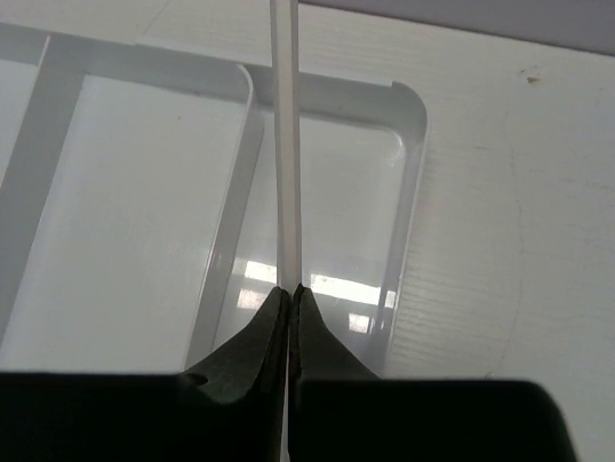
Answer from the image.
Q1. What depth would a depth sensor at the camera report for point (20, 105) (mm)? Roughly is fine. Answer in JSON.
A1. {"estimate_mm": 238}

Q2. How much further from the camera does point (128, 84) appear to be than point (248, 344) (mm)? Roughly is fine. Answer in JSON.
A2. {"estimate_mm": 145}

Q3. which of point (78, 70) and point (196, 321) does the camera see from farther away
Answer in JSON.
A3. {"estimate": "point (78, 70)"}

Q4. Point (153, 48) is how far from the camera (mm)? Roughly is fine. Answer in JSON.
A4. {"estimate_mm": 209}

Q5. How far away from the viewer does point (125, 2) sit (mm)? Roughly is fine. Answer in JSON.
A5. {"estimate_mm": 253}

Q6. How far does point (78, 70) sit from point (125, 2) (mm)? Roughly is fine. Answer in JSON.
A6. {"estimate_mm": 52}

